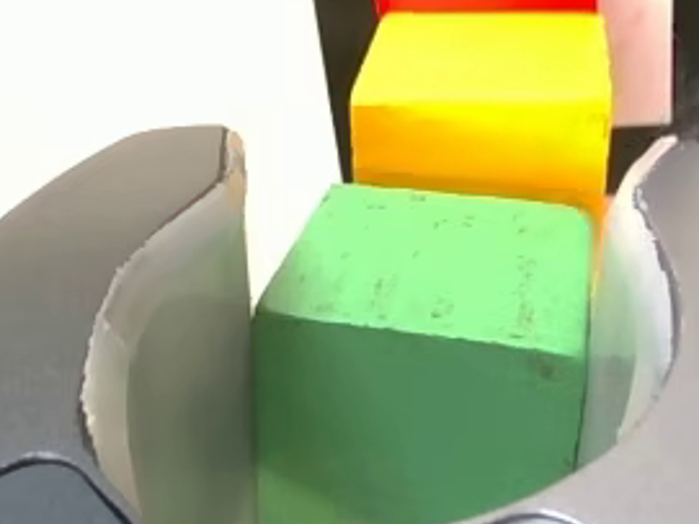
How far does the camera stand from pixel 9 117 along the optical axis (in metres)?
0.272

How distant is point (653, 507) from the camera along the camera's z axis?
64 mm

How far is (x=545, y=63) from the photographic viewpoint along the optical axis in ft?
0.553

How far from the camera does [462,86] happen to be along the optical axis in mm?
164

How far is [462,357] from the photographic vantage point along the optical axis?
117 mm

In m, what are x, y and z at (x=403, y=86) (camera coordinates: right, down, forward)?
(0.009, -0.029, 0.167)

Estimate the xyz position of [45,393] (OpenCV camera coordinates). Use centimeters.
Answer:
(-2.4, 1.0, 7.7)

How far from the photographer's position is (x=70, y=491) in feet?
0.228

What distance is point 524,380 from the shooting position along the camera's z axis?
11.6cm

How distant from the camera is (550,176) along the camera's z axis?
16.2 centimetres

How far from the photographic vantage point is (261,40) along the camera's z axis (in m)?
0.248
